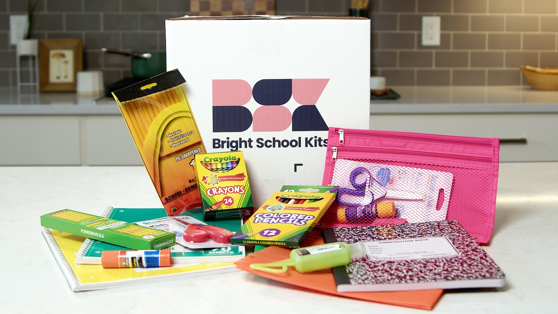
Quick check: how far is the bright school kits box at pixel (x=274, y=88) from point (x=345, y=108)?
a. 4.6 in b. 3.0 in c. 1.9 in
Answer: a
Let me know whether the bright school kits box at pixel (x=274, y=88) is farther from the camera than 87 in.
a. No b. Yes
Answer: a
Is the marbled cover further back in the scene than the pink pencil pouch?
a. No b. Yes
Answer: a
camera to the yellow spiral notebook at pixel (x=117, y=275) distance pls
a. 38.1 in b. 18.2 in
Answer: a
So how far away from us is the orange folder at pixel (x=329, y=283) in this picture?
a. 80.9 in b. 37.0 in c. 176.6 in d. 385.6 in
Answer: b
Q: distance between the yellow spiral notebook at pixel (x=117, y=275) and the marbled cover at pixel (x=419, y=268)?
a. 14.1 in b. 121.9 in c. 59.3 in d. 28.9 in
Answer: a
